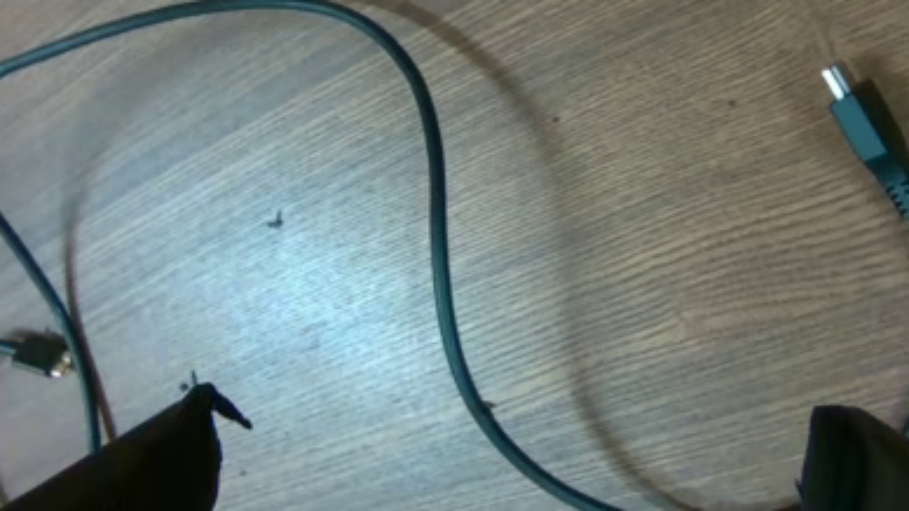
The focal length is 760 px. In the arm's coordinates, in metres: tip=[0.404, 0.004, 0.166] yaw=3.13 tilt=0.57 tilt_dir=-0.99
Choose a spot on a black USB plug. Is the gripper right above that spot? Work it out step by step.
Black USB plug: at (865, 120)
Spot straight below the gripper: (696, 284)
Error right in the picture ≈ 0.052 m
Error up in the picture ≈ 0.054 m
Picture right, in the arm's axes = (cos(yaw), sin(yaw)) = (cos(3.13), sin(3.13)) = (-1.000, 0.012)
Picture up, in the arm's axes = (-sin(yaw), cos(yaw)) = (-0.012, -1.000)
Move = error right × picture right + error up × picture up = 0.052 × (-1.000, 0.012) + 0.054 × (-0.012, -1.000) = (-0.053, -0.053) m
New position = tip + move = (0.404, 0.004) + (-0.053, -0.053) = (0.351, -0.049) m
Distance to move = √((-0.053)² + (-0.053)²) = 0.075 m
Lined up (within 0.02 m)? 0.075 ≥ 0.02, so no
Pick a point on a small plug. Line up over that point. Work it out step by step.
Small plug: at (43, 355)
Spot straight below the gripper: (696, 284)
Error right in the picture ≈ -0.313 m
Error up in the picture ≈ -0.052 m
Picture right, in the arm's axes = (cos(yaw), sin(yaw)) = (cos(3.13), sin(3.13)) = (-1.000, 0.012)
Picture up, in the arm's axes = (-sin(yaw), cos(yaw)) = (-0.012, -1.000)
Move = error right × picture right + error up × picture up = -0.313 × (-1.000, 0.012) + (-0.052) × (-0.012, -1.000) = (0.314, 0.048) m
New position = tip + move = (0.404, 0.004) + (0.314, 0.048) = (0.718, 0.052) m
Distance to move = √(0.314² + 0.048²) = 0.318 m
Lined up to begin with (within 0.02 m)? 0.318 ≥ 0.02, so no
